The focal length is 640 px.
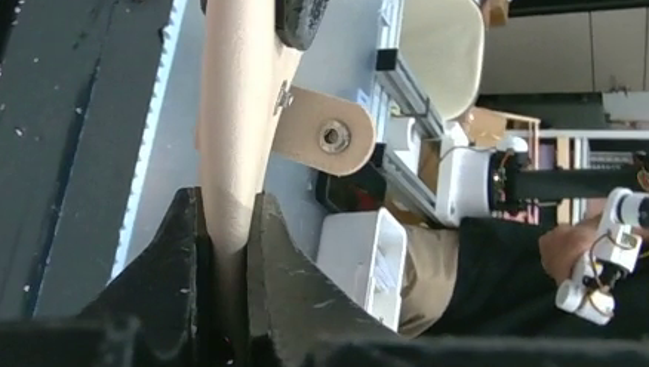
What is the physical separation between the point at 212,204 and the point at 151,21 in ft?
1.037

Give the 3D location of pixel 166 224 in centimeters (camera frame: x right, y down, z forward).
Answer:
(-2.9, 0.7, 11.5)

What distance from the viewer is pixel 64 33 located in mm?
332

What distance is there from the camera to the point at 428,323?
982mm

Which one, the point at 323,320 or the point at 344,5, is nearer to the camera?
the point at 323,320

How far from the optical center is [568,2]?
4482mm

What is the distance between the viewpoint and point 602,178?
944 mm

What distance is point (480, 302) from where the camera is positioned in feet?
3.191

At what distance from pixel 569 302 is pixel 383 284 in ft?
1.049

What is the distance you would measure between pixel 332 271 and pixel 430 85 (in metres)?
0.894

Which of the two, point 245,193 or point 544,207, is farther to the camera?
point 544,207

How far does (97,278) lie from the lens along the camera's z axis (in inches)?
14.34

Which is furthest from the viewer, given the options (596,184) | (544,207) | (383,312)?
(544,207)

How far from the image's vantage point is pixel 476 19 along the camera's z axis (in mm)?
1521

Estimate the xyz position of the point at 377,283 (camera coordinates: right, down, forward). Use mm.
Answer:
(50, 99, 672)

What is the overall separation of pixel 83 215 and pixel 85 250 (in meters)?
0.021

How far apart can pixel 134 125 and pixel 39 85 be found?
0.076 m

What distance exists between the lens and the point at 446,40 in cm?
148.9

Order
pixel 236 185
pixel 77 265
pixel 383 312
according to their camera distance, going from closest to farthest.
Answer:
pixel 236 185 → pixel 77 265 → pixel 383 312

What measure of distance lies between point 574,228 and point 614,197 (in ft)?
0.244

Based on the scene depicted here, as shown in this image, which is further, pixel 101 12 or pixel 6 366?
pixel 101 12

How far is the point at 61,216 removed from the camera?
13.21 inches

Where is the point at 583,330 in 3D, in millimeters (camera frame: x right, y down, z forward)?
(337, 193, 927)
